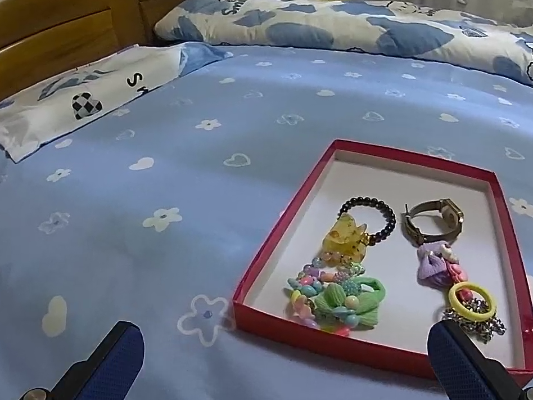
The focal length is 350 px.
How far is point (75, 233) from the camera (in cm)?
32.9
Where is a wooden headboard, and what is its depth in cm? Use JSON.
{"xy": [87, 10], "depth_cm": 86.1}
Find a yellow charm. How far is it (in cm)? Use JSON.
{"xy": [347, 241], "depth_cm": 28.2}
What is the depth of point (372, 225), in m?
0.334
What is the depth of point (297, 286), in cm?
26.1
